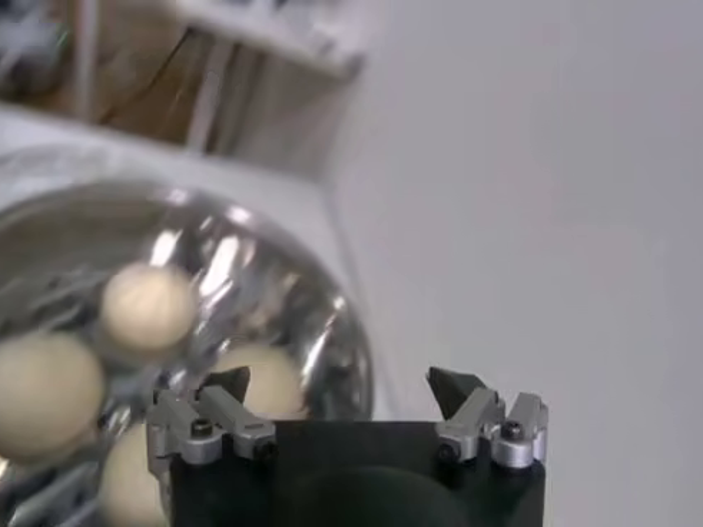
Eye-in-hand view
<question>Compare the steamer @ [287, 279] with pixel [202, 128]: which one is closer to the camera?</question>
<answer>The steamer @ [287, 279].</answer>
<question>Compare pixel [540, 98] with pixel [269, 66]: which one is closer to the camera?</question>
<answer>Pixel [540, 98].</answer>
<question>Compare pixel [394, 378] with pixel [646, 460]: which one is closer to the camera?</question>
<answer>Pixel [646, 460].</answer>
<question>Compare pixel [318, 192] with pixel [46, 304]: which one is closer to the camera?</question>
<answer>Pixel [46, 304].</answer>
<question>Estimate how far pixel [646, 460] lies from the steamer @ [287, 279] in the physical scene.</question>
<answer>Around 12.3 inches.</answer>
